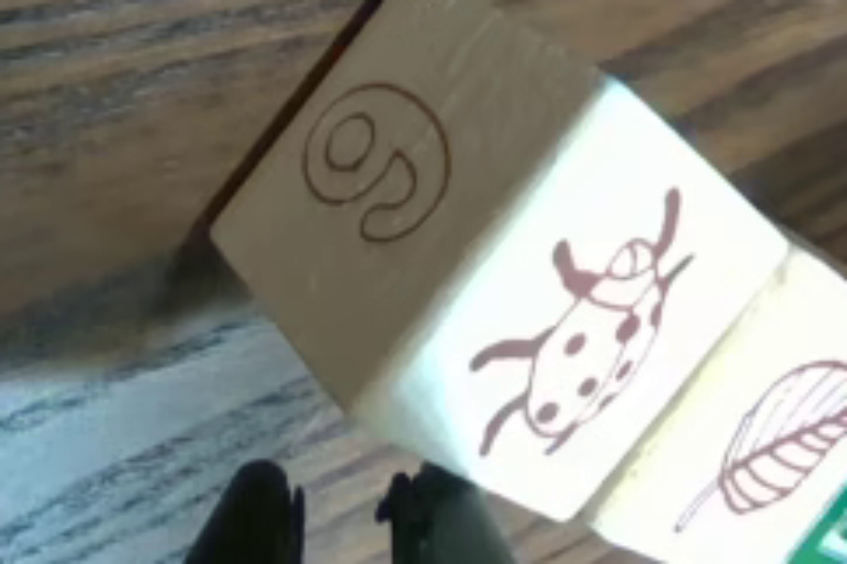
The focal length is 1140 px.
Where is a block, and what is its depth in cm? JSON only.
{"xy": [484, 236], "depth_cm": 8.1}
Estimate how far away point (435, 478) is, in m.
0.086
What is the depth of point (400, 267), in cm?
8.5
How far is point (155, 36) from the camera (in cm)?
9.4
